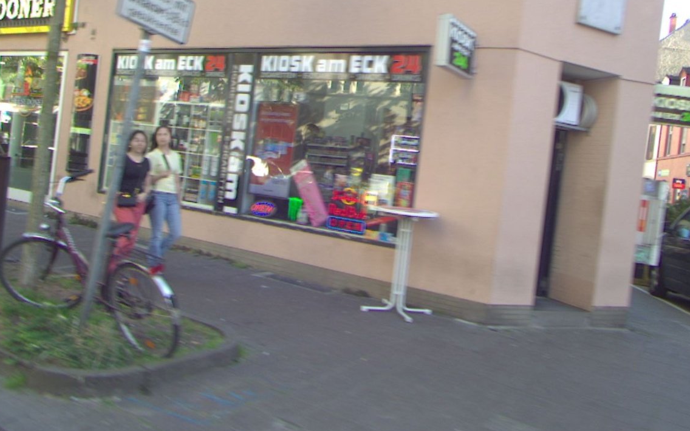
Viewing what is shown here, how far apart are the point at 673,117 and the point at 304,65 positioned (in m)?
4.85

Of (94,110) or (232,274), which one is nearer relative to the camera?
(232,274)

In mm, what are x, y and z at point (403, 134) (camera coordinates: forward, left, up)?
(12276, -1209, 1611)

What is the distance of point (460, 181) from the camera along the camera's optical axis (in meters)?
6.59

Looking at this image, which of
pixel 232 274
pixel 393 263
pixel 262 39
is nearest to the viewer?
pixel 393 263

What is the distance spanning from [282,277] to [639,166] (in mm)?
4630

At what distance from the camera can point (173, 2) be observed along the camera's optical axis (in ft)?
13.2

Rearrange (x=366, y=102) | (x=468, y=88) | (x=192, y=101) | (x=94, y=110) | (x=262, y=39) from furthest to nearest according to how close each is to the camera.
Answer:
(x=366, y=102)
(x=94, y=110)
(x=192, y=101)
(x=262, y=39)
(x=468, y=88)

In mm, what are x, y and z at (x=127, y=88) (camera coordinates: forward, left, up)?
(9767, 3515, 1996)

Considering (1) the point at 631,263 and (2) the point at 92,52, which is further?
(2) the point at 92,52

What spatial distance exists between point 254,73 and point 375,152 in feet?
17.1

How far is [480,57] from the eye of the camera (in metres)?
6.48

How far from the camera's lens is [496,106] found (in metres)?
6.38

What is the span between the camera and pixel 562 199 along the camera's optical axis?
7.62 meters

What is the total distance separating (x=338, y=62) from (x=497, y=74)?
83.1 inches

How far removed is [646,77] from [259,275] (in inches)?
209

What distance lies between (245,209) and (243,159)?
676 millimetres

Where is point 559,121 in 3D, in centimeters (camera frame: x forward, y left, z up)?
(707, -258, 108)

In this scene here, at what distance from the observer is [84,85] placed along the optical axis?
10.1m

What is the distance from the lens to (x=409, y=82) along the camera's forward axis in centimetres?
700

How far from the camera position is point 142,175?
656 cm

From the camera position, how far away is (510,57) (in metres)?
6.31
